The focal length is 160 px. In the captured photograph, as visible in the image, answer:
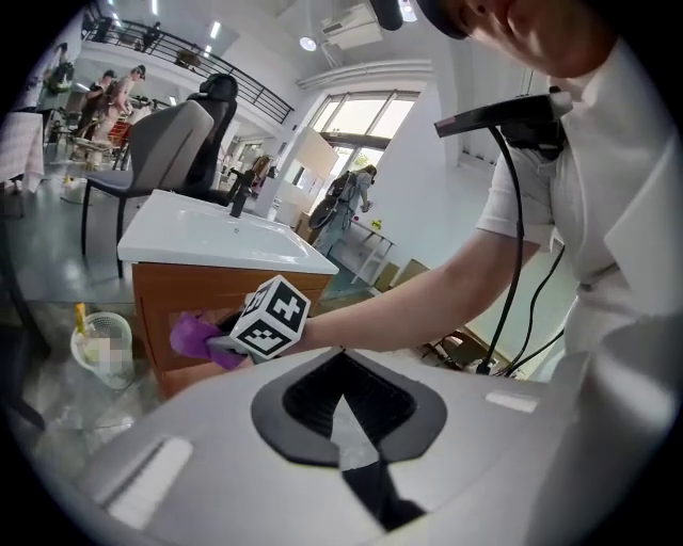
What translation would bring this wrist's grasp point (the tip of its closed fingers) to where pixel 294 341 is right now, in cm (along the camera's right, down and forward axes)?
(-6.8, 3.4, 7.6)

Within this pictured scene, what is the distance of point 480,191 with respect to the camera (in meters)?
1.960

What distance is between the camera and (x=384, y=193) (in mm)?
2801

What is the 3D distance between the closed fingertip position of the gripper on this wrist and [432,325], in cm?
15.5

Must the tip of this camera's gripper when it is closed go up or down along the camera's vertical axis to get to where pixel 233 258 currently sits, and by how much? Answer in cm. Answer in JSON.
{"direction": "up", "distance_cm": 8.2}

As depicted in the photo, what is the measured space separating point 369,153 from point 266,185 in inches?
97.07

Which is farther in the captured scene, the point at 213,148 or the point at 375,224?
the point at 375,224

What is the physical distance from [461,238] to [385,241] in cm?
122.4

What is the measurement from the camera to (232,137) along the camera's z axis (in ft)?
10.222

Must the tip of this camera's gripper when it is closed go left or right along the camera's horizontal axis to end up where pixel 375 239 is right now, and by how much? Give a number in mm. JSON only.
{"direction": "right", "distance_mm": 544}

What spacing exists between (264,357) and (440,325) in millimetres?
251

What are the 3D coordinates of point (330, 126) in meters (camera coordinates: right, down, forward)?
(-0.357, -4.361, 3.869)

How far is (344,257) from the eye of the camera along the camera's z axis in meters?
2.997

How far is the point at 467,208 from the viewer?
209.5 centimetres

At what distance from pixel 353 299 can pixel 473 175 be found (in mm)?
2814

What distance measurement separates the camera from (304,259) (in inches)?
22.23

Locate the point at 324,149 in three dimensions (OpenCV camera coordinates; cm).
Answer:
(-36.1, -255.2, 290.3)

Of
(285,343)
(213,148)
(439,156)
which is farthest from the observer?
(439,156)

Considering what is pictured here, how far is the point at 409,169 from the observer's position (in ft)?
8.350

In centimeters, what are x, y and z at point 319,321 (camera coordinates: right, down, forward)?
(-3.4, 7.6, 23.5)

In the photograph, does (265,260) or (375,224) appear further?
(375,224)

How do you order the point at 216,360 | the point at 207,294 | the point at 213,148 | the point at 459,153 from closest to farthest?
the point at 216,360 → the point at 207,294 → the point at 213,148 → the point at 459,153

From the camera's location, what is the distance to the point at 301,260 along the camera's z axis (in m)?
0.532

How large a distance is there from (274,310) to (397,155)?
140.21 inches

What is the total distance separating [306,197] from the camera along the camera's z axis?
3396mm

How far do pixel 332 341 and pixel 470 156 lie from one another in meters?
3.425

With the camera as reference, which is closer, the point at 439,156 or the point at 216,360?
the point at 216,360
